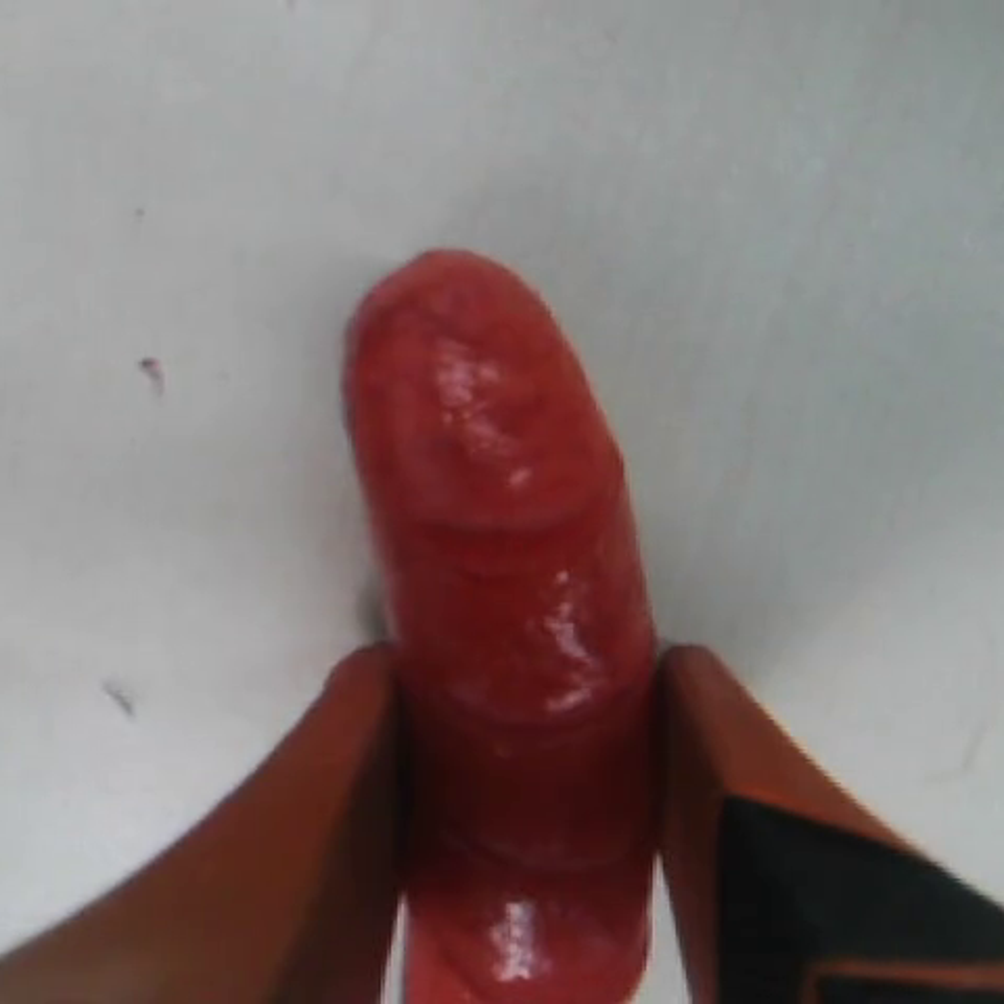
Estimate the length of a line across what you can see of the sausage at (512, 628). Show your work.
Physical size ≈ 2.7 cm
Edge pixels: (395, 640), (651, 614)
Size in the image = √((651 − 395)² + (640 − 614)²) = 257 px
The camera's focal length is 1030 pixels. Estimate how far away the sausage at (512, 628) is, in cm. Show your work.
Distance from the camera = focal length × physical size ÷ size in the image = 1030 × 2.7 ÷ 257 = 10.8 cm
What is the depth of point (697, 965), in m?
0.061
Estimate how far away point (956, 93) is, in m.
0.117
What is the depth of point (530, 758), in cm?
9.8
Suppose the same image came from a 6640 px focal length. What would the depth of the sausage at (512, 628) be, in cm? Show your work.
Distance from the camera = focal length × physical size ÷ size in the image = 6640 × 2.7 ÷ 257 = 69.8 cm
